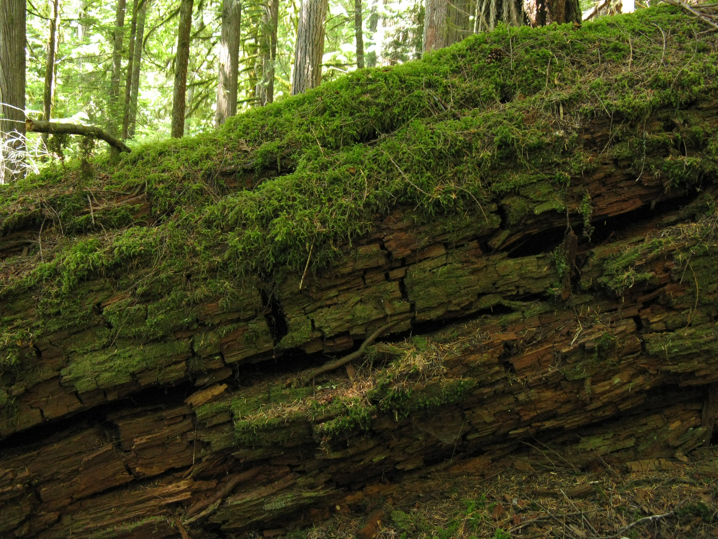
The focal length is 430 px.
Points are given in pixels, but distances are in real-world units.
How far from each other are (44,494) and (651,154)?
19.7ft

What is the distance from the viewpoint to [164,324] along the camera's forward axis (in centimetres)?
364

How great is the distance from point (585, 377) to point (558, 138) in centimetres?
217

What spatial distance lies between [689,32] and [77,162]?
22.3 feet

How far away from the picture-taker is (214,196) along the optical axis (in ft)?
13.8

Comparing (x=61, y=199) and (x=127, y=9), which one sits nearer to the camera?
(x=61, y=199)

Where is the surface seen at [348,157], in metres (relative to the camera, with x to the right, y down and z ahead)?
(-0.10, -1.08, 4.12)

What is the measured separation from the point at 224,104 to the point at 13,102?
16.1 ft

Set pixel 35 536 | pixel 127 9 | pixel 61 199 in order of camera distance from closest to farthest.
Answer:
1. pixel 35 536
2. pixel 61 199
3. pixel 127 9

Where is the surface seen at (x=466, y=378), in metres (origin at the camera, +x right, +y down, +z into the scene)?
(0.90, 0.91, 3.57)

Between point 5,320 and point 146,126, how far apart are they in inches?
649

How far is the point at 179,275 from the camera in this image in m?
3.78

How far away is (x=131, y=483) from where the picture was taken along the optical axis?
3621mm

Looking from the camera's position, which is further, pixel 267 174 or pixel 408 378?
pixel 267 174

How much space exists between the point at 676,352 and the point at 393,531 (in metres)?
2.81

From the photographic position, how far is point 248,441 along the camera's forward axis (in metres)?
3.50

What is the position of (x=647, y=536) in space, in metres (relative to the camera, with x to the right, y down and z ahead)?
(2.12, 1.96, 3.14)

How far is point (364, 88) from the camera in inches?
180

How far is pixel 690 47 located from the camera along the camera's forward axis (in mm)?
4363

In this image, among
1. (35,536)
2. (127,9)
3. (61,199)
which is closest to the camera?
(35,536)

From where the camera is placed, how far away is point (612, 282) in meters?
3.70

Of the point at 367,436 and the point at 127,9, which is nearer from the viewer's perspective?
the point at 367,436

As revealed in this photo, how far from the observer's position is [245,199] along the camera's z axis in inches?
157
